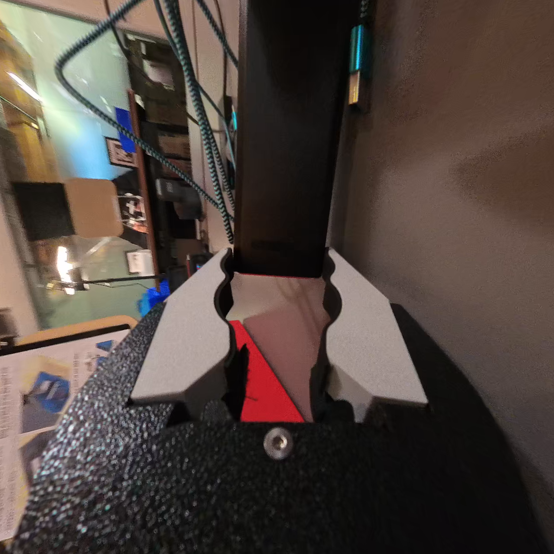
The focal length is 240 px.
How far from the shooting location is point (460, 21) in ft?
0.261

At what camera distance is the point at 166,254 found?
5.550ft

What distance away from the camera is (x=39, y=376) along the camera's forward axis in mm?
443

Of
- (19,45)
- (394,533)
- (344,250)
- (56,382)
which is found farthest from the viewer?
(19,45)

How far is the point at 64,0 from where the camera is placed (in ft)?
8.479

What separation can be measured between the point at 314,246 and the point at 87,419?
10.9 cm

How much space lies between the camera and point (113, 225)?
151.4cm

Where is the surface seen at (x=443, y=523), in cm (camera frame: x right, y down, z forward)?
(2.7, 4.1, 4.1)

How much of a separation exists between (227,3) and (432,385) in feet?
1.326

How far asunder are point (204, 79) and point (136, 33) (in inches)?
154.82

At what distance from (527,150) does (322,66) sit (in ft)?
0.276

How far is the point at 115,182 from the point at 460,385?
2653 millimetres

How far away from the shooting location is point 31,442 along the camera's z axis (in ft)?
1.363

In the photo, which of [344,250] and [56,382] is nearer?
[344,250]

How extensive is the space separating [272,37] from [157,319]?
12.4 cm

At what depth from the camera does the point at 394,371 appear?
69mm

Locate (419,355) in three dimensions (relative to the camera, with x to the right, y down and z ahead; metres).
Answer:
(0.042, 0.023, 0.073)

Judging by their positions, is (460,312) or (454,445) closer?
(454,445)

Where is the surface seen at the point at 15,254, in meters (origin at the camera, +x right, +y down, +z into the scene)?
(-3.216, -0.274, 2.968)

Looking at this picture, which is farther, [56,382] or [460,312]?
[56,382]

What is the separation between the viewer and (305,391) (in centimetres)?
20.7

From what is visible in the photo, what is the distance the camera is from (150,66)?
3189 millimetres

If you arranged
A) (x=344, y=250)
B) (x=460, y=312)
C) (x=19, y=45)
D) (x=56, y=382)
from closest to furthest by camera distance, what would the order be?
(x=460, y=312) < (x=344, y=250) < (x=56, y=382) < (x=19, y=45)
